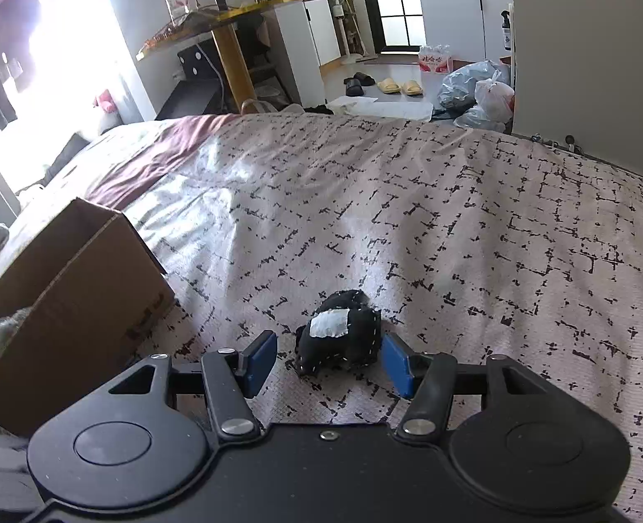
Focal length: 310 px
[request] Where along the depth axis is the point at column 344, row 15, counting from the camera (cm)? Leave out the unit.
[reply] 218.6
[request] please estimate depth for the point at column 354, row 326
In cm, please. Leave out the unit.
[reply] 17.1
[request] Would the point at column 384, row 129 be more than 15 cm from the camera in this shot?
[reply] Yep
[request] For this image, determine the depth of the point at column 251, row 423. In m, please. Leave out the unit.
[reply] 0.058
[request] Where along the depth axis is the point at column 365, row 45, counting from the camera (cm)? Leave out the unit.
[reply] 246.0
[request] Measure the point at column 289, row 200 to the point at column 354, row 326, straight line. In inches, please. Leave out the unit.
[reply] 6.8
